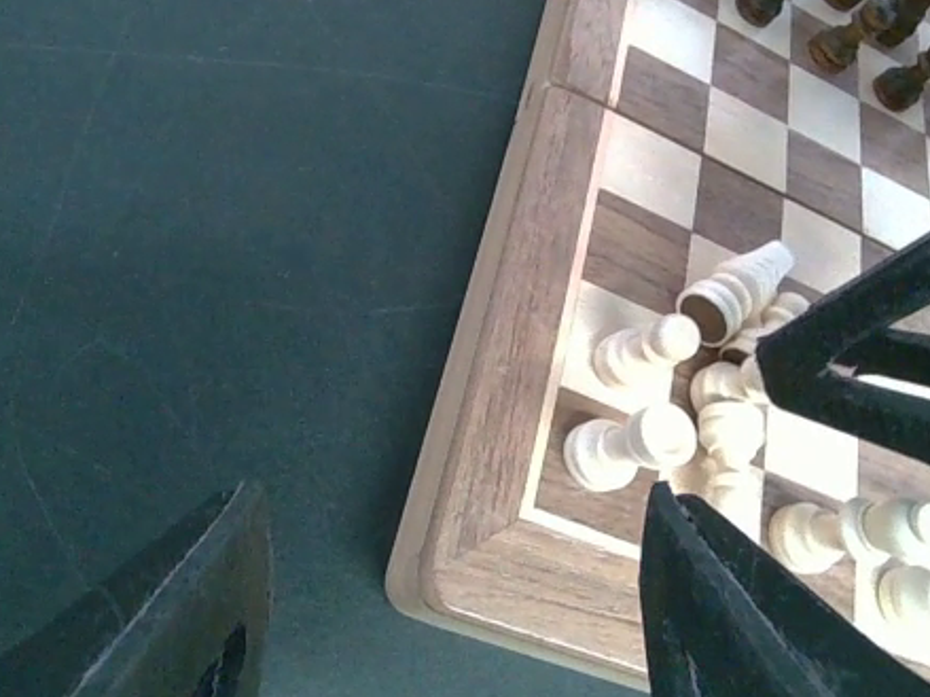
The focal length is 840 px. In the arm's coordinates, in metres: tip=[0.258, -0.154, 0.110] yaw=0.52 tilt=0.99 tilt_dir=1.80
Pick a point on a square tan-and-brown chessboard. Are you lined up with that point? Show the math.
Square tan-and-brown chessboard: at (685, 138)
Going straight down, the gripper lands at: (273, 600)
Error right in the picture ≈ 0.104 m
Error up in the picture ≈ 0.129 m
Picture right, in the arm's axes = (cos(yaw), sin(yaw)) = (cos(0.52), sin(0.52)) = (0.868, 0.497)
Picture up, in the arm's axes = (-sin(yaw), cos(yaw)) = (-0.497, 0.868)
Move = error right × picture right + error up × picture up = 0.104 × (0.868, 0.497) + 0.129 × (-0.497, 0.868) = (0.026, 0.164) m
New position = tip + move = (0.258, -0.154) + (0.026, 0.164) = (0.284, 0.010) m
Length of the move = √(0.026² + 0.164²) = 0.166 m
Lined up (within 0.02 m)? 0.166 ≥ 0.02, so no
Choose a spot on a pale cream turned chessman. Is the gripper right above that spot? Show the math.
Pale cream turned chessman: at (812, 534)
Going straight down, the gripper lands at: (273, 600)
Error right in the picture ≈ 0.122 m
Error up in the picture ≈ 0.016 m
Picture right, in the arm's axes = (cos(yaw), sin(yaw)) = (cos(0.52), sin(0.52)) = (0.868, 0.497)
Picture up, in the arm's axes = (-sin(yaw), cos(yaw)) = (-0.497, 0.868)
Move = error right × picture right + error up × picture up = 0.122 × (0.868, 0.497) + 0.016 × (-0.497, 0.868) = (0.098, 0.075) m
New position = tip + move = (0.258, -0.154) + (0.098, 0.075) = (0.356, -0.079) m
Length of the move = √(0.098² + 0.075²) = 0.123 m
Lined up (within 0.02 m)? 0.123 ≥ 0.02, so no
